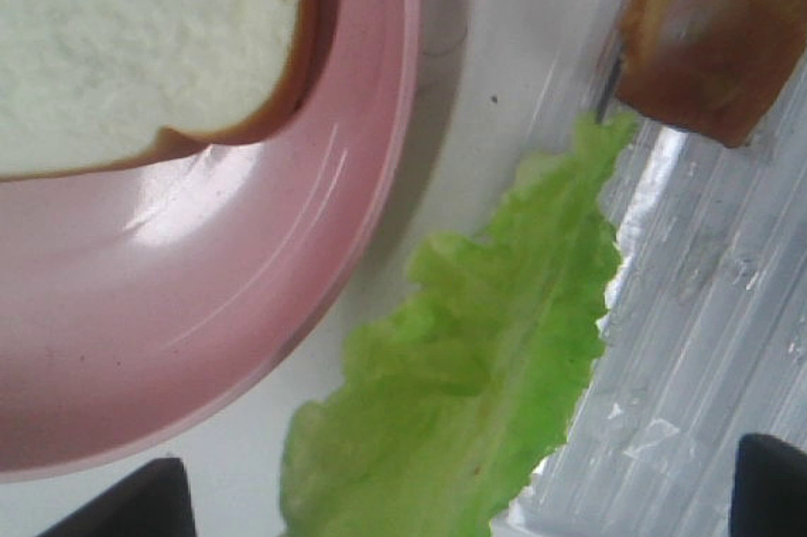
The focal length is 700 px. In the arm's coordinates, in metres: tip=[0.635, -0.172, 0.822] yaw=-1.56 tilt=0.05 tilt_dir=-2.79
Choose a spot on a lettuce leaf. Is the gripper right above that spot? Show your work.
Lettuce leaf: at (452, 424)
Spot straight below the gripper: (451, 469)
Error right in the image ≈ 0.000 m
Error up in the image ≈ 0.009 m
Image right, in the arm's axes = (cos(yaw), sin(yaw)) = (cos(-1.56), sin(-1.56)) = (0.011, -1.000)
Image up, in the arm's axes = (-sin(yaw), cos(yaw)) = (1.000, 0.011)
Move = error right × image right + error up × image up = 0.000 × (0.011, -1.000) + 0.009 × (1.000, 0.011) = (0.009, 0.000) m
New position = tip + move = (0.635, -0.172) + (0.009, 0.000) = (0.644, -0.172) m
Distance to move = √(0.009² + 0.000²) = 0.009 m
Lined up (within 0.02 m)? 0.009 < 0.02, so yes
